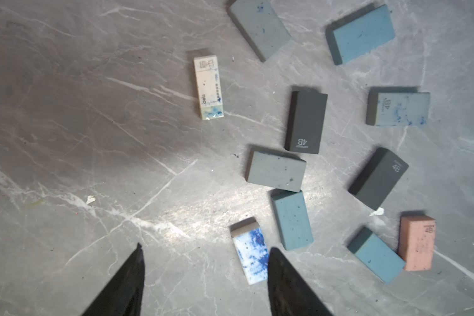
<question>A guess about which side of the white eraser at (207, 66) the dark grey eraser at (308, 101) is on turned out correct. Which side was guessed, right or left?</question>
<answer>right</answer>
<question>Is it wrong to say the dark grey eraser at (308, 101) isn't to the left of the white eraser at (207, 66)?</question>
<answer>no</answer>
